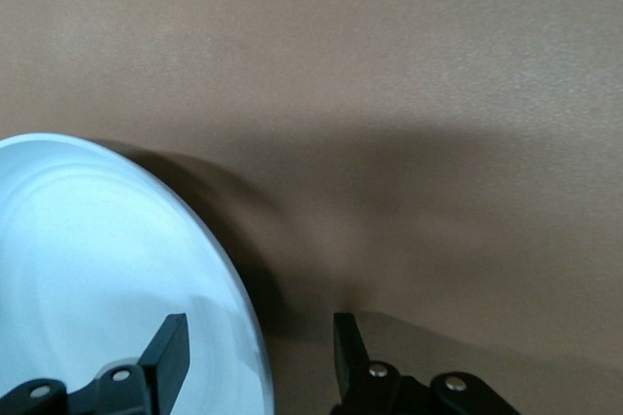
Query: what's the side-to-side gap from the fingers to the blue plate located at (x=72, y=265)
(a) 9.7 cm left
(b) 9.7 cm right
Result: (a)
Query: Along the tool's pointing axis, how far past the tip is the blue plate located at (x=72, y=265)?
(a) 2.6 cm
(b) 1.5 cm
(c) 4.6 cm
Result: (c)
